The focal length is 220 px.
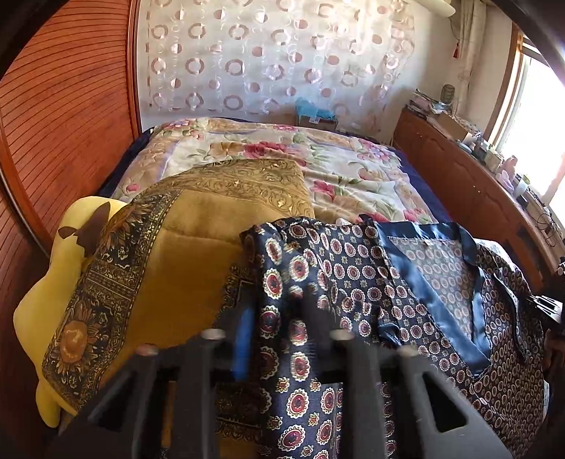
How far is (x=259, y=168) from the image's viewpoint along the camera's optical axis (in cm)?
24.1

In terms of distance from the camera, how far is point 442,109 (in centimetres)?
138.4

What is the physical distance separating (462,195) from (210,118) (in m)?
1.776

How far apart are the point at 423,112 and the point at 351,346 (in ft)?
7.501

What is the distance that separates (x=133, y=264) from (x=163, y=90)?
201.5 cm

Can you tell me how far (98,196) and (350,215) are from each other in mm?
856

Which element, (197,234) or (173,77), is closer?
(197,234)

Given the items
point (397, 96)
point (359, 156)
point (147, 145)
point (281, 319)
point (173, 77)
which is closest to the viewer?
point (281, 319)

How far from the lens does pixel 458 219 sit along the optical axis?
128.9 cm

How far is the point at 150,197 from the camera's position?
161mm

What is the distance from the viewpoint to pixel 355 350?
0.066m

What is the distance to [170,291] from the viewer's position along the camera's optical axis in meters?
0.119

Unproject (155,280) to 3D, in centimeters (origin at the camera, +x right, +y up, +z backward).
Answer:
(-8.0, -3.1, -12.2)

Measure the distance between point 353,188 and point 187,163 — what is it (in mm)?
646

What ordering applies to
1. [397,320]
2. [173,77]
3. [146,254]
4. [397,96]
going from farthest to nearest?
[397,96] → [173,77] → [397,320] → [146,254]

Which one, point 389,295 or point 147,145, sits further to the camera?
point 147,145

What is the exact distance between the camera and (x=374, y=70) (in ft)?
4.840

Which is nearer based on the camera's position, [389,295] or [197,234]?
[197,234]

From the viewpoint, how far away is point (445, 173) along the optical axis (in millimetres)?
1399

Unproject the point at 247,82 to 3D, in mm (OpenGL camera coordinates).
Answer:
(-274, 1213, -1531)

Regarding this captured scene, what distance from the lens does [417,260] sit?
0.816 feet

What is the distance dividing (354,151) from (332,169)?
322mm

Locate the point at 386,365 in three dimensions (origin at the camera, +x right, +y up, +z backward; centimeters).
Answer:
(3.7, -4.7, -6.1)
